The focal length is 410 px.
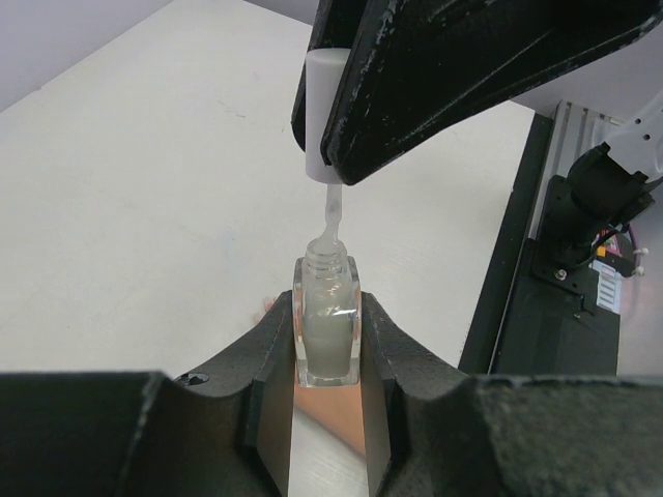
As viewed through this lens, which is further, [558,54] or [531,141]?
[531,141]

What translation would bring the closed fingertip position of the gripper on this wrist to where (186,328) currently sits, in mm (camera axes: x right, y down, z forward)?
(-155, 62, 283)

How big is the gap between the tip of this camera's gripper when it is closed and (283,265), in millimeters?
343

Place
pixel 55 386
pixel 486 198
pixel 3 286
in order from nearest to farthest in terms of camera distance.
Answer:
pixel 55 386 → pixel 3 286 → pixel 486 198

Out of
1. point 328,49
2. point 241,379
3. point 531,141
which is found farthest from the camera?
point 531,141

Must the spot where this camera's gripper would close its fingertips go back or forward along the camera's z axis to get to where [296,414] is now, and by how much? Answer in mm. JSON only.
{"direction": "forward", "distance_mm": 249}

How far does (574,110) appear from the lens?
718mm

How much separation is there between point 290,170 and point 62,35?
1.344 ft

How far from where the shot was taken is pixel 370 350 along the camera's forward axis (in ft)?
0.333

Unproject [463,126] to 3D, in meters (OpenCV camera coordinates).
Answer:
(0.211, -0.208, 0.659)

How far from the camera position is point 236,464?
2.31 inches

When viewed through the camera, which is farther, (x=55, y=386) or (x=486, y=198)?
(x=486, y=198)

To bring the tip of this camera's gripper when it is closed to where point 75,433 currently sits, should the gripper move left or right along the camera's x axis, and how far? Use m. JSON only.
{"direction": "left", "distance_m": 0.018}

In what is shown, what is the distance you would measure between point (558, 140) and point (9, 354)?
0.801 m

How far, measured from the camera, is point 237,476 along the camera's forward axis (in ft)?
0.199

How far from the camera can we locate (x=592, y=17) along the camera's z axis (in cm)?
9.2

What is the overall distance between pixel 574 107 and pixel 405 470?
0.836 meters

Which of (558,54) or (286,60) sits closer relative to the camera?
(558,54)

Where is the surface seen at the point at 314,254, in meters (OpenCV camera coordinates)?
(-0.006, 0.000, 0.122)

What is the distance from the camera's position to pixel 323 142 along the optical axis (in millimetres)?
98

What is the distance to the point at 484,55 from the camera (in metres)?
0.094

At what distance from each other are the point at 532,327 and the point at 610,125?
45.9 cm

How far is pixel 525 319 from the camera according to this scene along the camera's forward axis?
18.87 inches

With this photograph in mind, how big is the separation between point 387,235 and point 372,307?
0.402 m

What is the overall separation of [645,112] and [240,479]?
1.636ft

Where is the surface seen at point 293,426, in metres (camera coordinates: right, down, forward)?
(-0.039, 0.166, 0.392)

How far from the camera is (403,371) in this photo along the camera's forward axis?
0.081 m
